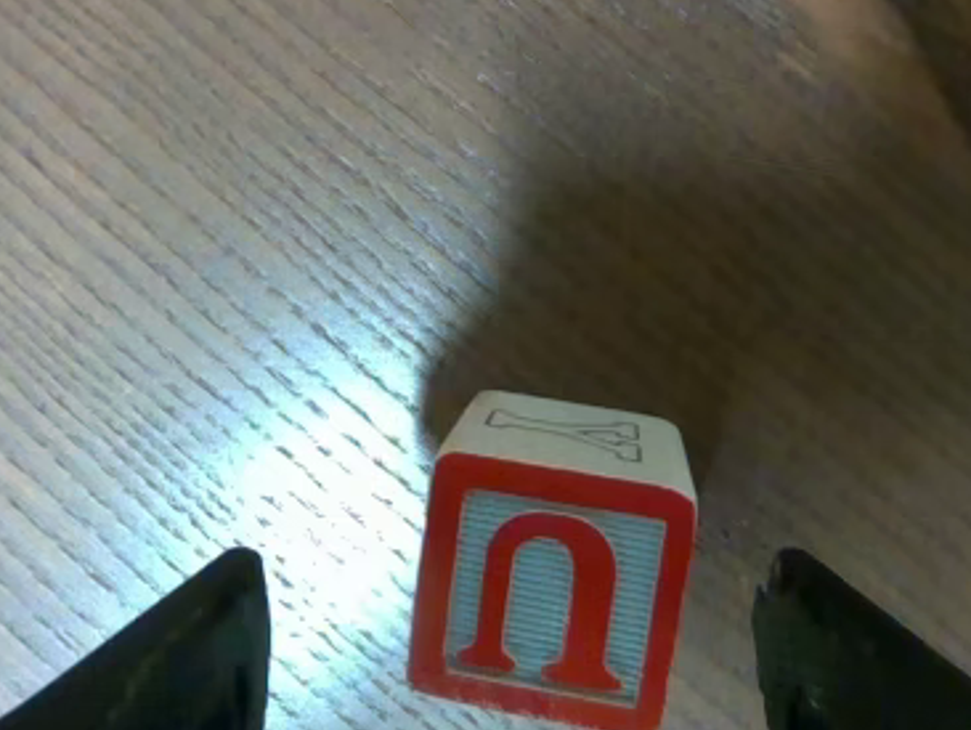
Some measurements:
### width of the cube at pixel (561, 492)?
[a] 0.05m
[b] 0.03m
b

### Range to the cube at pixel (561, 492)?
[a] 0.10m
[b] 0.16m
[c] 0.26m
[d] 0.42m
a

